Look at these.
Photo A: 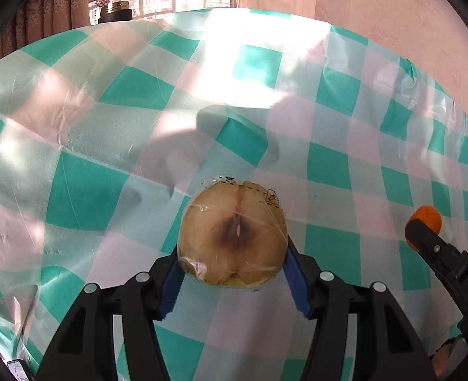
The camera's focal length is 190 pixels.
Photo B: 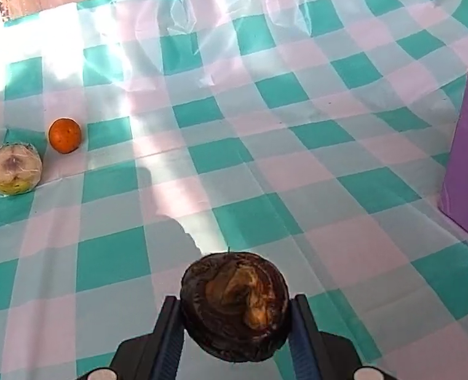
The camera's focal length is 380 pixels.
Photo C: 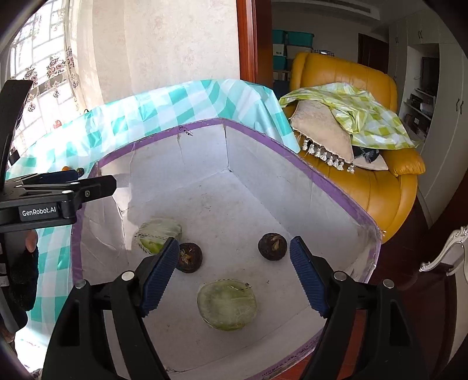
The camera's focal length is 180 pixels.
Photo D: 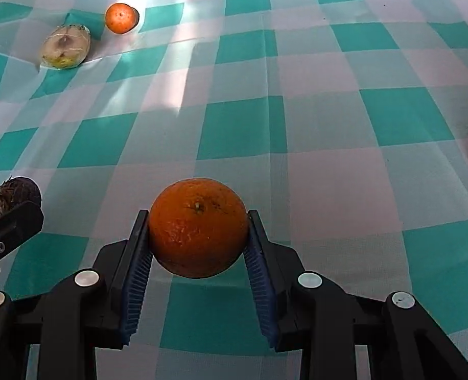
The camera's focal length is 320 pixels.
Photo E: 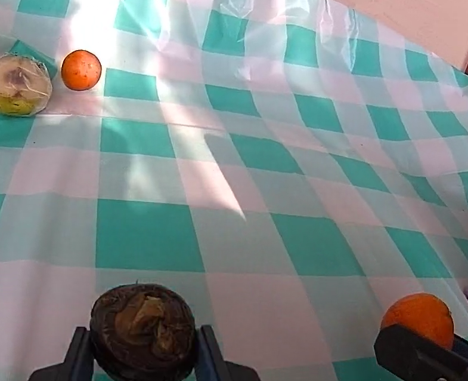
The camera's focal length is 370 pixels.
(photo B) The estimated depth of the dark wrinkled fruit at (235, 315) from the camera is 105mm.
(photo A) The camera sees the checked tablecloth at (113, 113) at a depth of 106mm.
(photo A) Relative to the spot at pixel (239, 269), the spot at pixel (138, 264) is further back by 41mm.
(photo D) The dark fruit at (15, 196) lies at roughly 143mm from the camera.
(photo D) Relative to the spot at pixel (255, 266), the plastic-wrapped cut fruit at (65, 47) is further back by 200mm.
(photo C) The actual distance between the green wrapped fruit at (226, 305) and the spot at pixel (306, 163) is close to 170mm.
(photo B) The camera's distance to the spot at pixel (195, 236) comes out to 280mm.
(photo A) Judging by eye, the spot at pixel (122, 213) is 133mm from the camera.
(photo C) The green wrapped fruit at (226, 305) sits 155mm from the camera.
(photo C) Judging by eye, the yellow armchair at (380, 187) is 617mm from the camera.
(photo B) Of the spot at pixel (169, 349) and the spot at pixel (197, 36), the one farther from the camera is the spot at pixel (197, 36).
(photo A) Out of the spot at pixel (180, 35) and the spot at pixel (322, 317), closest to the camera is the spot at pixel (322, 317).
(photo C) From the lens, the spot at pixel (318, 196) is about 177mm away.
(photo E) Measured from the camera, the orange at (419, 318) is 131mm away.
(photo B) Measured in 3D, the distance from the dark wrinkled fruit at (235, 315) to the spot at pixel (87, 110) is 427mm.
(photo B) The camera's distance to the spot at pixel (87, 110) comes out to 461mm.
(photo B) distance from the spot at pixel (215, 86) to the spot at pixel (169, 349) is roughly 445mm
